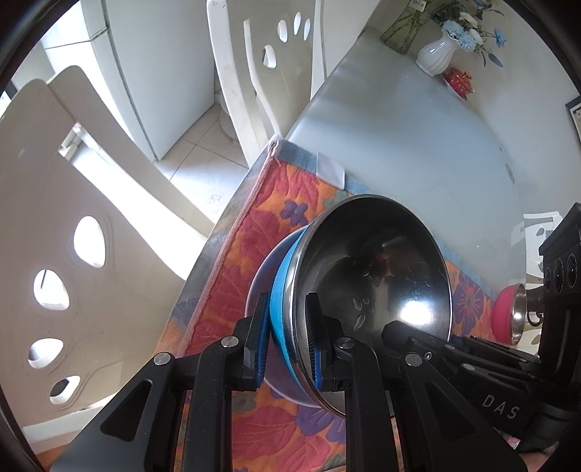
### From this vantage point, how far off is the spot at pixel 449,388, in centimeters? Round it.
5 centimeters

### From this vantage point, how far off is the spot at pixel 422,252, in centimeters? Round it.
13 centimeters

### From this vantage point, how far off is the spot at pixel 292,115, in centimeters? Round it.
39 centimeters

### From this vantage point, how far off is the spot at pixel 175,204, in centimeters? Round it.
23 centimeters

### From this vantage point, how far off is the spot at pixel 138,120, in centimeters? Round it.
59 centimeters

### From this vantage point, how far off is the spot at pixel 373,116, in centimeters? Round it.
29 centimeters

